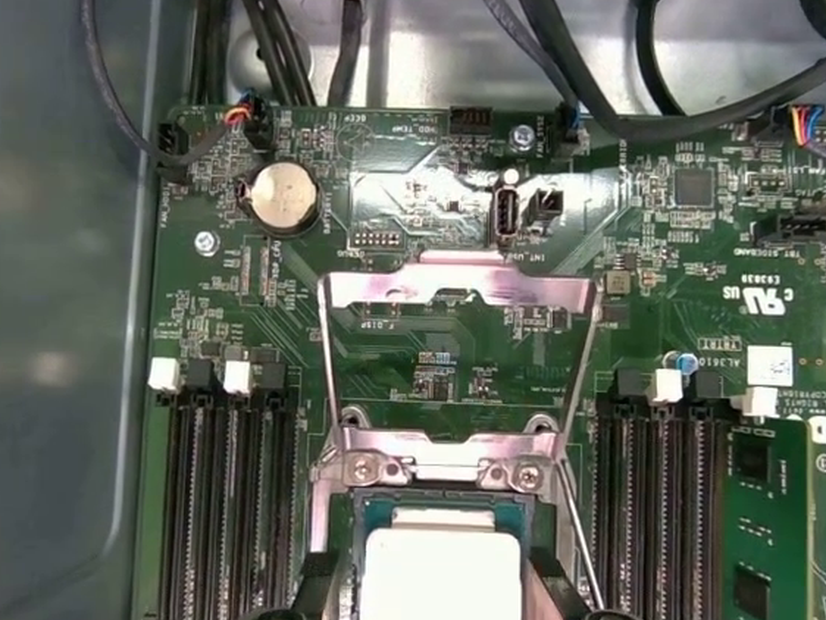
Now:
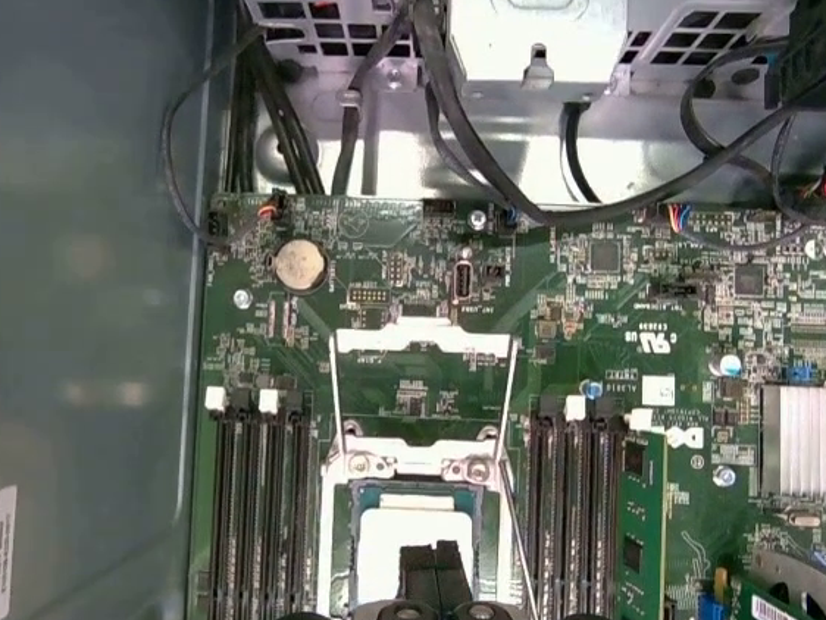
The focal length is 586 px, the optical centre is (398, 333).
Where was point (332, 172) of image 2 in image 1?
[328, 84]
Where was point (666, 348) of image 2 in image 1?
[779, 309]
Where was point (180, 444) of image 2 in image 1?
[118, 438]
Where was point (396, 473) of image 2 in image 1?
[414, 479]
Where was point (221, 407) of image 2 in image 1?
[172, 387]
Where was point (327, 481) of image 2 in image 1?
[319, 489]
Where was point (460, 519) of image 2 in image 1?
[503, 541]
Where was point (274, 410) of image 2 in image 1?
[245, 390]
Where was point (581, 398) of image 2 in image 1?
[675, 373]
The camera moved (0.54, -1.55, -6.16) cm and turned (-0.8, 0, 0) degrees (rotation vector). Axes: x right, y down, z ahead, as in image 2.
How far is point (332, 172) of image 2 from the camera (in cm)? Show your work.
In image 1: (328, 84)
Lens distortion: small
Corrected for the turn = (328, 84) rotated by (0.8, 0, 0) degrees = (328, 74)
Parallax in y = 74 - 172 = -98 px
Pixels from centre = 74 - 333 = -259 px
Depth = (focal length * move down - pixels from centre * move ahead) / parallax = (586 * (-1.55) - (-259) * (-6.16)) / (-98) = (-908.3 - 1595.44) / (-98) = -2503.74 / (-98) = 25.5 cm
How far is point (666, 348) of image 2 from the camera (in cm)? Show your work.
In image 1: (779, 309)
Lens distortion: small
Corrected for the turn = (779, 309) rotated by (0.8, 0, 0) degrees = (779, 301)
Parallax in x = 779 - 666 = 113 px
Pixels from centre = 779 - 398 = 381 px
Depth = (focal length * move right - pixels from centre * move ahead) / parallax = (586 * 0.54 - 381 * (-6.16)) / 113 = (316.44 - (-2346.96)) / 113 = 2663.4 / 113 = 23.6 cm
